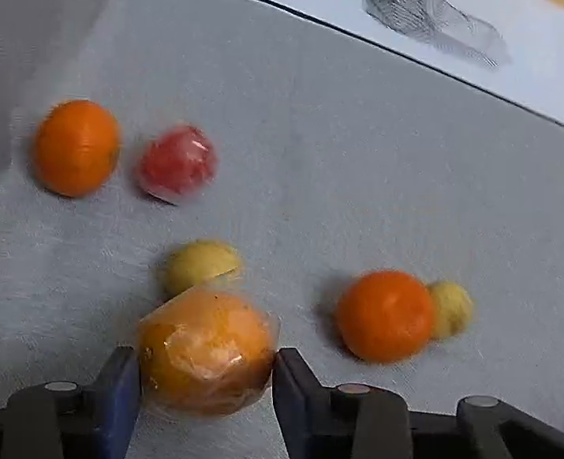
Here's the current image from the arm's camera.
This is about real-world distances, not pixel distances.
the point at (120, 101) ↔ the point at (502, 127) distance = 24.6 centimetres
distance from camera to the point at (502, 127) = 36.7 centimetres
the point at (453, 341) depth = 25.1 centimetres
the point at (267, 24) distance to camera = 33.4 centimetres
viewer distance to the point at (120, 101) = 26.1 centimetres
